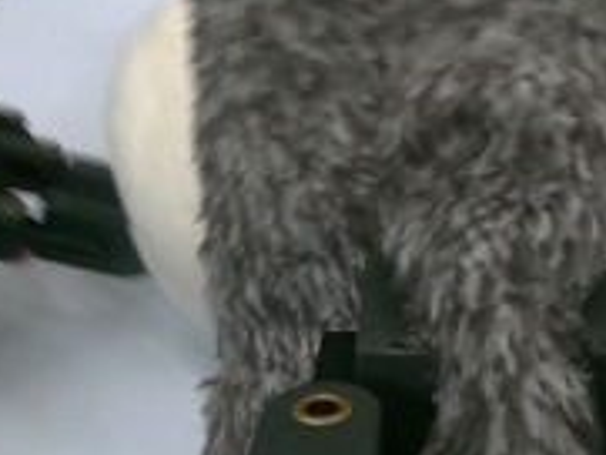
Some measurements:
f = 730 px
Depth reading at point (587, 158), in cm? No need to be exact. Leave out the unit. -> 8
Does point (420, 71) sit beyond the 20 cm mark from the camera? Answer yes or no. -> no
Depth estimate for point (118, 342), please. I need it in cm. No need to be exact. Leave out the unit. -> 31
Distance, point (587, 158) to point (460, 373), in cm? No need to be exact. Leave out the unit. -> 3
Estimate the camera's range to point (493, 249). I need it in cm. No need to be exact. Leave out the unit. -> 8
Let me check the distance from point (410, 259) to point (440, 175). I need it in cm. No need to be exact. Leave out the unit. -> 1
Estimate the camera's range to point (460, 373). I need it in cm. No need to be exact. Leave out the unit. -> 8
